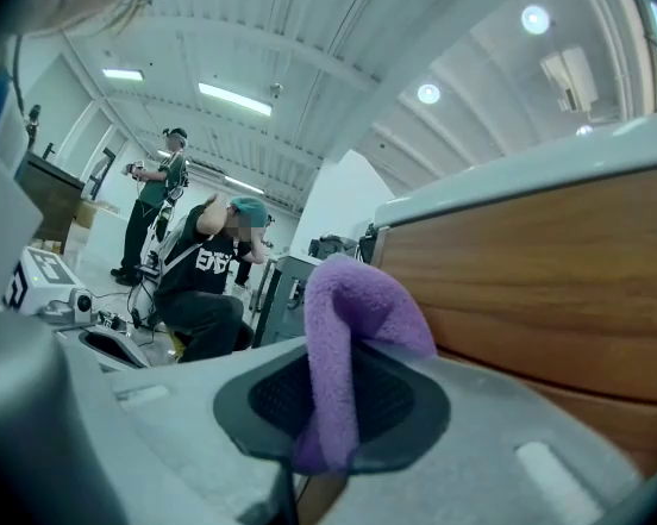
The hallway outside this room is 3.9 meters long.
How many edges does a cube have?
A cube has twelve edges.
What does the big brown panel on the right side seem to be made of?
It seems to be made of wood.
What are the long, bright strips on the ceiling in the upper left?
They are ceiling lights.
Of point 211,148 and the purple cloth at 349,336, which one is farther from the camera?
Farther: point 211,148
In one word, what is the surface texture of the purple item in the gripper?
Fuzzy
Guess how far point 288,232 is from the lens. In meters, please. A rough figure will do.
Maybe 5.6 m.
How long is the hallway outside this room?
The hallway is 3.9 meters long.
